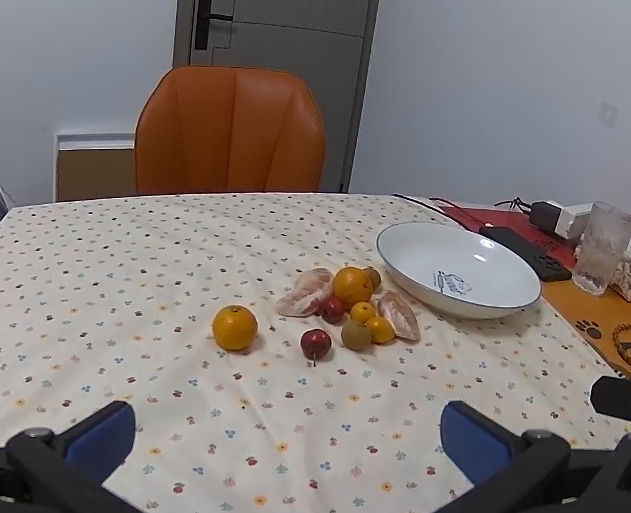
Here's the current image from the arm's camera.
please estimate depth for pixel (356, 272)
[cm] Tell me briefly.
Close to 47.0 cm.
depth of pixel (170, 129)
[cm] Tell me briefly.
109.2 cm or so.
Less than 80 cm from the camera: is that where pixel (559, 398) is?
Yes
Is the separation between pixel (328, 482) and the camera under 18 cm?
No
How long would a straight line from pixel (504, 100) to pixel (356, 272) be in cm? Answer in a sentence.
I get 108.6 cm.
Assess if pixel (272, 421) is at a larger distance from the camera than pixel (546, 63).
No
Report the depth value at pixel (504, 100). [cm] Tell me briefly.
127.4 cm.
